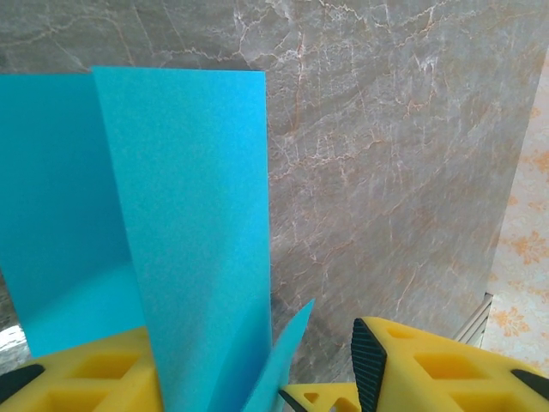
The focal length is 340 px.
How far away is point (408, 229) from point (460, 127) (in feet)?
0.349

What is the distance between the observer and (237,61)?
12.3cm

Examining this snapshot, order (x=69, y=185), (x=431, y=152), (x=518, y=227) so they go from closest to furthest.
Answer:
1. (x=69, y=185)
2. (x=431, y=152)
3. (x=518, y=227)

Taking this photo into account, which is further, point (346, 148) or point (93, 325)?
point (346, 148)

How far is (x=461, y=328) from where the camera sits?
0.494 m

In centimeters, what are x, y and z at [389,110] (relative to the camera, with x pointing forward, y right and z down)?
(20.4, 7.2, -5.9)

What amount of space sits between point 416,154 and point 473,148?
0.130 metres

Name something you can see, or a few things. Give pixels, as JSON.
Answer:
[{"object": "paper", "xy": [197, 215]}]

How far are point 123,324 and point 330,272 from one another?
0.125 metres

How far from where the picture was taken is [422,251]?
303 millimetres

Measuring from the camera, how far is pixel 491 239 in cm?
48.5

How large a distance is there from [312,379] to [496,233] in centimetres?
42.2

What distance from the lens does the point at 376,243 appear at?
0.772 feet

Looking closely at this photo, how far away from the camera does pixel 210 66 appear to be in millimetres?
116

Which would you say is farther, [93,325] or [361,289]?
[361,289]

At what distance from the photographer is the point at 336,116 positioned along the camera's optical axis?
17.1 centimetres

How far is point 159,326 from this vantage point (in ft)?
0.236

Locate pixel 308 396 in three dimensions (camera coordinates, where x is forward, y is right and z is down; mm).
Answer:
(154, 17, 87)
